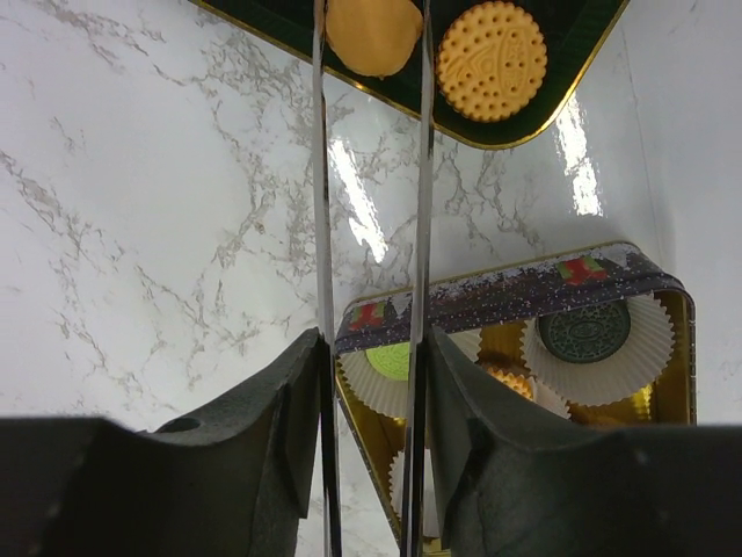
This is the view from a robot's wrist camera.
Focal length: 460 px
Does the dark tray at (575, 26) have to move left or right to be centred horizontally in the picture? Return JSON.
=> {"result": "left"}
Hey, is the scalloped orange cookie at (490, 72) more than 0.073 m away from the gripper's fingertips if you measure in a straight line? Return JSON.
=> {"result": true}
